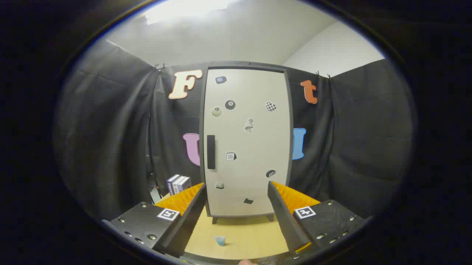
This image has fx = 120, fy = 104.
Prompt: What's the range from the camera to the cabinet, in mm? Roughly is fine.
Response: It's about 434 mm away.

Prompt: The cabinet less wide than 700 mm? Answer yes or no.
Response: Yes.

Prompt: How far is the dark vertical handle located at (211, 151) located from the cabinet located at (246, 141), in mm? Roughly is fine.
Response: Best guess: 133 mm.

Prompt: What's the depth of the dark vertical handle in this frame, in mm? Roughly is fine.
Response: The camera is 417 mm from the dark vertical handle.

